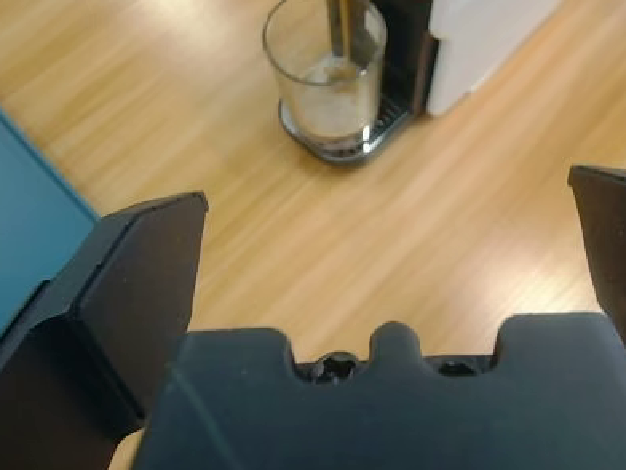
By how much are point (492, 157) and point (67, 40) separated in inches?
14.37

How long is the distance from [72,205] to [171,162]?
2.92 inches

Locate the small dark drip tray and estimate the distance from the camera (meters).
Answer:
(345,152), 0.345 meters

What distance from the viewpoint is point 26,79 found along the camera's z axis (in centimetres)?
42.1

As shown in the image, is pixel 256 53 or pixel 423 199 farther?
pixel 256 53

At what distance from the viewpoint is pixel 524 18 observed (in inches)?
13.54

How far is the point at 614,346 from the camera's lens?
0.169 feet

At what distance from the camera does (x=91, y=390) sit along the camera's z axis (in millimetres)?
89

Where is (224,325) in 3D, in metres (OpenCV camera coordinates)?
(-0.059, 0.062, 0.340)

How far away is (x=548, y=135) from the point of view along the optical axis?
35.8 cm

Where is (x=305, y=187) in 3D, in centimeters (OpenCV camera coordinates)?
(-0.5, -3.6, 36.6)

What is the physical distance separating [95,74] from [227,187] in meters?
0.153

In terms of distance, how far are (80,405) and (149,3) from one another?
0.430 m

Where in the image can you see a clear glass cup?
[328, 82]

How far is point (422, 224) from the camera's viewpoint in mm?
346

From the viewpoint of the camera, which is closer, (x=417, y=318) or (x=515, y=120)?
(x=417, y=318)

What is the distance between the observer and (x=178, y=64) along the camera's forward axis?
1.353 ft

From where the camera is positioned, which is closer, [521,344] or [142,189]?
[521,344]

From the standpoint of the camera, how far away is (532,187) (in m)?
0.345
